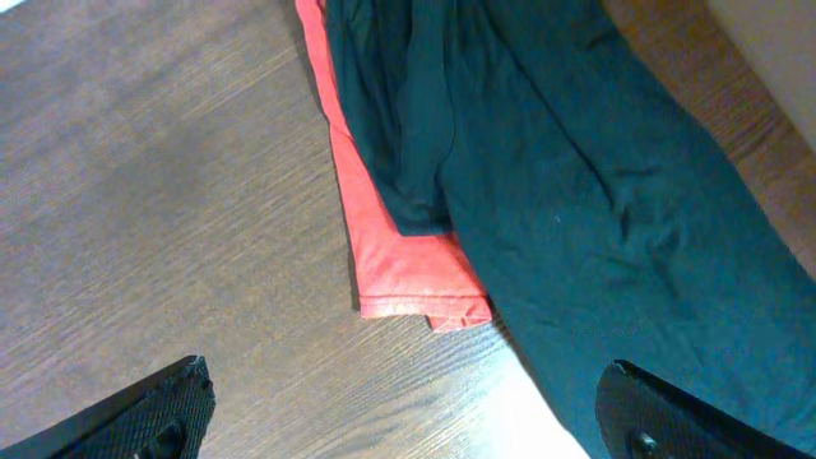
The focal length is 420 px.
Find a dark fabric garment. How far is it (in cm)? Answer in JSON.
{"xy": [575, 191], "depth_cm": 28.9}
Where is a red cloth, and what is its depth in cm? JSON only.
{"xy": [397, 255], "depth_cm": 30.1}
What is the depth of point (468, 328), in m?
0.309
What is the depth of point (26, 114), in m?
0.308
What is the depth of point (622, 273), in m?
0.294
